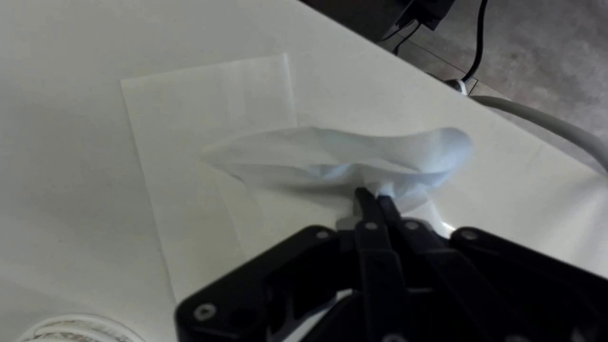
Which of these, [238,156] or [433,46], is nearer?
[238,156]

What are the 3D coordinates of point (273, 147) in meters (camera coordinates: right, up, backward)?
(-0.016, 0.012, -0.170)

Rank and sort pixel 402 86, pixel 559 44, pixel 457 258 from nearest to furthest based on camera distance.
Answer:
pixel 457 258 < pixel 402 86 < pixel 559 44

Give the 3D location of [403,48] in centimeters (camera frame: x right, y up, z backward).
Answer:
(26.0, 33.3, -93.5)

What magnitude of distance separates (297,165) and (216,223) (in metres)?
0.055

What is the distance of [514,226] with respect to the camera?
18.1cm

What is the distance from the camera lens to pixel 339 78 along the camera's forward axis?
16.8 centimetres

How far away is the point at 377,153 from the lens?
6.47 inches

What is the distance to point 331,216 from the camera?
0.177m

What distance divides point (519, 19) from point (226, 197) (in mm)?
1025

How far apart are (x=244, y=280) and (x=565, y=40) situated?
114.0cm

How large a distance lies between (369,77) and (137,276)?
0.161 m

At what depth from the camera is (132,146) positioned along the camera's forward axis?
175mm

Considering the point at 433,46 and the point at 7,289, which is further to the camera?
the point at 433,46

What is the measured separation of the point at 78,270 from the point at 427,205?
0.189 metres

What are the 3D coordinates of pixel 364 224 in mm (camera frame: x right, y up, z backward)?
(22, -19, -128)

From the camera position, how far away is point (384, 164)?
0.536 ft

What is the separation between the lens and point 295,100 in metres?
0.170

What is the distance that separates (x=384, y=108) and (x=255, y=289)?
0.112 m

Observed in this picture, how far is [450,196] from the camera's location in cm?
17.8

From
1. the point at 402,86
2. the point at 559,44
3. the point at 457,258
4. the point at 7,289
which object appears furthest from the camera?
the point at 559,44

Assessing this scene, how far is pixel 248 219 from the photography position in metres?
0.182

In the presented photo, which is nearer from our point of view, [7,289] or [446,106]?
[446,106]
